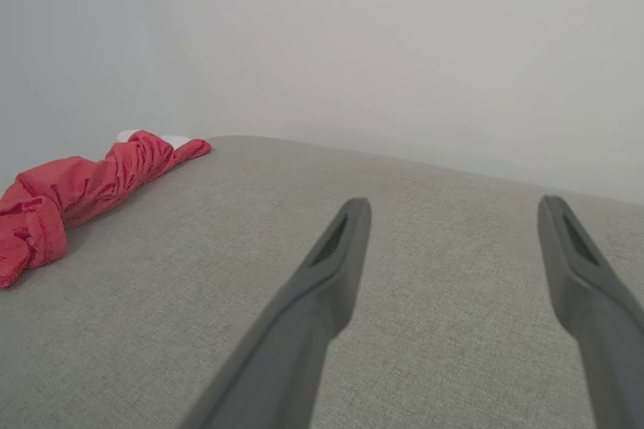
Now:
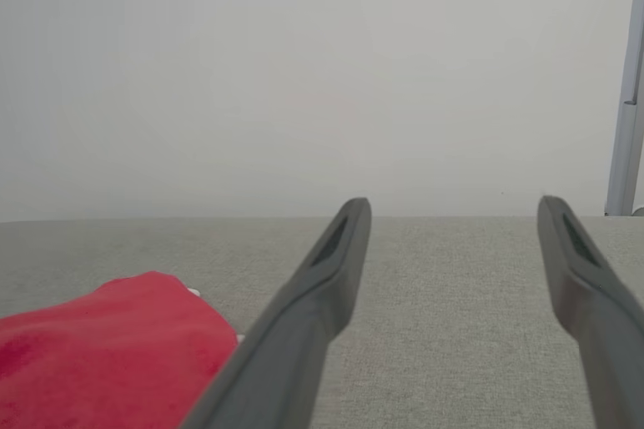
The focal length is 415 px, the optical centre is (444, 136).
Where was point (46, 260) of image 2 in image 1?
[297, 182]
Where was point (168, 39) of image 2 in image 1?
out of view
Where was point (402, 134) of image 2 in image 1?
[643, 109]
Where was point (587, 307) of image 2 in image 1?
on the gripper
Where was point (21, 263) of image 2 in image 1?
[277, 180]
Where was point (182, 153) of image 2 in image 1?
[404, 96]
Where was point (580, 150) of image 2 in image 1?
out of view
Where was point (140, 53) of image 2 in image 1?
out of view
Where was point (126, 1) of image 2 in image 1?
out of view
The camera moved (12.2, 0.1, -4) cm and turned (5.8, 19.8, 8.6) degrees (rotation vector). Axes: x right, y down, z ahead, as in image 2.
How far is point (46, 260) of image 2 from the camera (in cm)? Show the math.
Same point in image 1: (297, 182)
Lens distortion: too large to triangulate
Depth by eye: about 43.8 cm
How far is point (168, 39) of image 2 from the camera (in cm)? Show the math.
Same point in image 1: out of view, so can't triangulate
Depth by eye: about 58.3 cm
